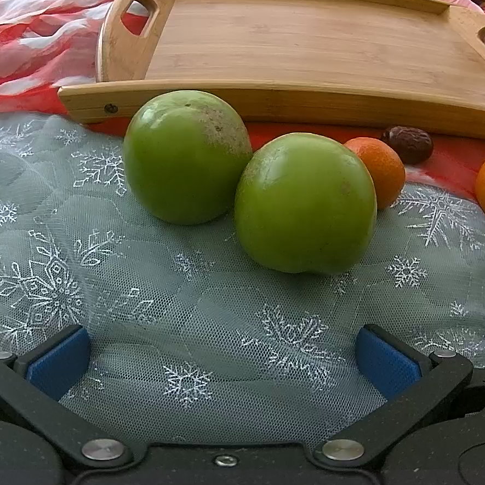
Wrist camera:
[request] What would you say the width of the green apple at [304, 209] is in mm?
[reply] 53 millimetres
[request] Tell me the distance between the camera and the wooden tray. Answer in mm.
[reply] 284 millimetres
